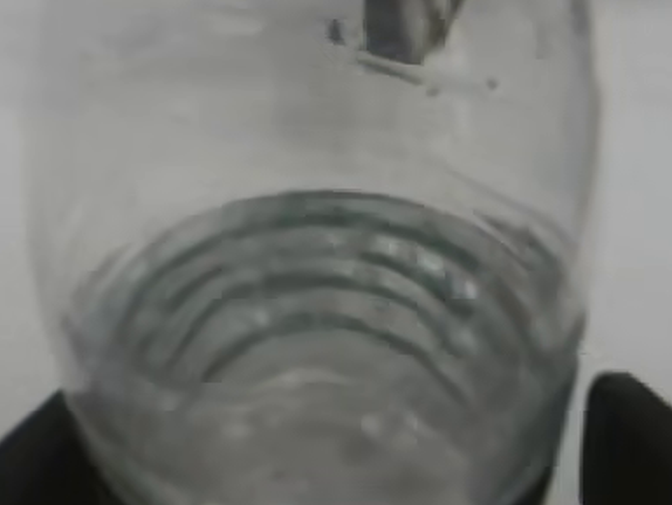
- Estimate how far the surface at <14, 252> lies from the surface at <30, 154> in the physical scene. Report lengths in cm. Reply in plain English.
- Just about 4.9 centimetres.
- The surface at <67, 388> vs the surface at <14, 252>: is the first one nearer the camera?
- Yes
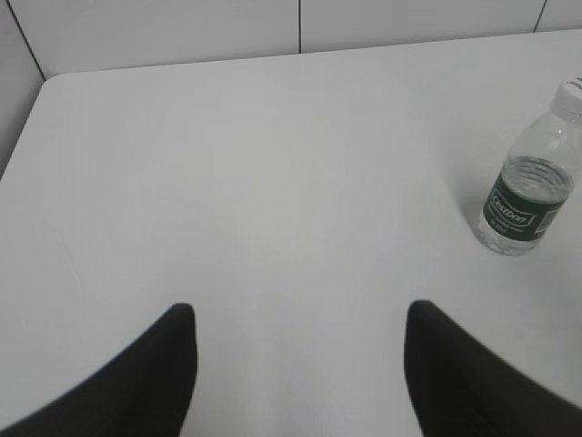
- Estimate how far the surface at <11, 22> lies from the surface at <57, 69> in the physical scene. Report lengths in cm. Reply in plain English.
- Just about 8.9 centimetres.
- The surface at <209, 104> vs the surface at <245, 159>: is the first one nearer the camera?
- No
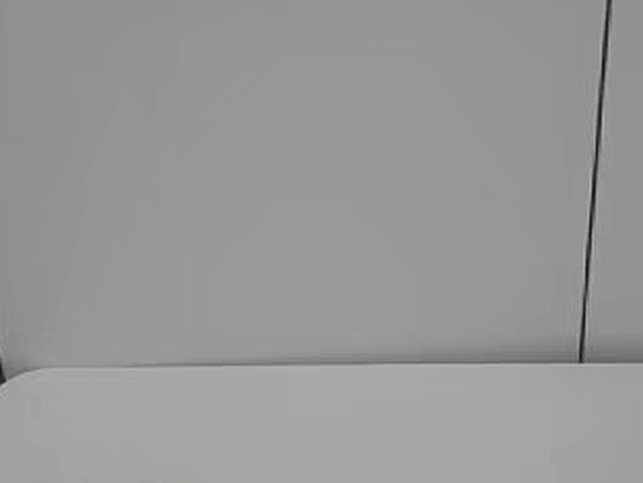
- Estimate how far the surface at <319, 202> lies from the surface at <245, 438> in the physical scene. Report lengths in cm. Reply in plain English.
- Just about 15.4 centimetres.
